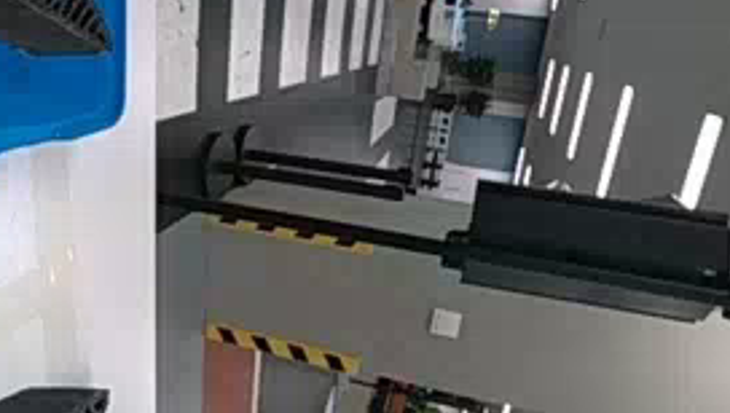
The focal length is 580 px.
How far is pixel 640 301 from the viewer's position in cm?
179.6

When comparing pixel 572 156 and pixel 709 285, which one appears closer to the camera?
pixel 709 285

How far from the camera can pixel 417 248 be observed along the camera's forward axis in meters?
1.75

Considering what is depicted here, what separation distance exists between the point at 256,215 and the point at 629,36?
6035mm

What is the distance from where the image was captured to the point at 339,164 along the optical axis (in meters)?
2.80

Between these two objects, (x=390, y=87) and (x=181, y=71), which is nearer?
(x=181, y=71)

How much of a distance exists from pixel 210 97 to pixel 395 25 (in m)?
4.97

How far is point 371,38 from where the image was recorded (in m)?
6.01

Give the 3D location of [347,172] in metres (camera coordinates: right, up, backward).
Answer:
(-0.091, 0.160, -2.808)

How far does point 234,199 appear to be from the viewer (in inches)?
110.26

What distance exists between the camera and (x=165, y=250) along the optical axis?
233.2 centimetres

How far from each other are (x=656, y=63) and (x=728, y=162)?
2.11 meters

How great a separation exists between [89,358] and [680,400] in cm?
256.2

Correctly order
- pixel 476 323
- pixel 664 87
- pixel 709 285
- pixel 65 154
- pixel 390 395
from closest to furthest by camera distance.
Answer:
pixel 65 154, pixel 709 285, pixel 476 323, pixel 664 87, pixel 390 395

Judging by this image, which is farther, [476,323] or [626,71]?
[626,71]

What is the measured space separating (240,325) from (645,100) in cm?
450.0

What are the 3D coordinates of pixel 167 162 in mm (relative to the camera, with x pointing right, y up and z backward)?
(-781, 175, -2244)

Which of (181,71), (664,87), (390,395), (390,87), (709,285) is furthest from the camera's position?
(390,395)

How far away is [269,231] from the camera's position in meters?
2.67

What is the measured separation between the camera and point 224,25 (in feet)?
8.33

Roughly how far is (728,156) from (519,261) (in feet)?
9.00

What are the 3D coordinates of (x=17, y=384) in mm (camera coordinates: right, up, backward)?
(-318, -164, -502)

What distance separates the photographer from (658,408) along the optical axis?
2.52 meters
